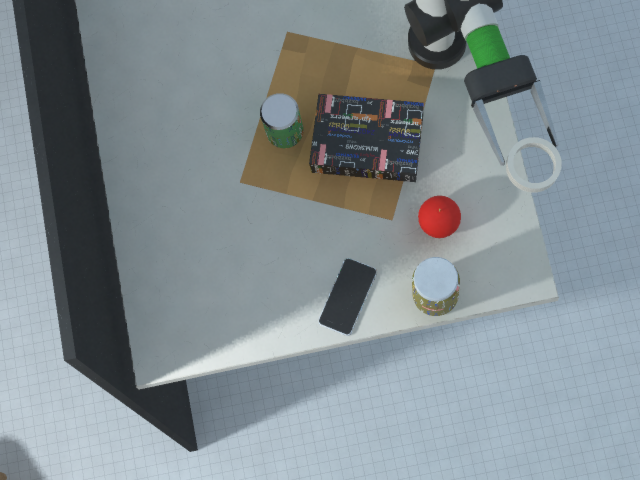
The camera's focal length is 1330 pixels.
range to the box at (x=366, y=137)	2.54 m.
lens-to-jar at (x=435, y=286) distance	2.38 m.
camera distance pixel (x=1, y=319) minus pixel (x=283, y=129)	0.92 m.
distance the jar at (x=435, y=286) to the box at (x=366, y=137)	0.34 m.
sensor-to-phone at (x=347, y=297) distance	2.50 m.
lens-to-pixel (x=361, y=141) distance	2.54 m.
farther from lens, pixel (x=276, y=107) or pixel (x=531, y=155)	Pixel (x=531, y=155).
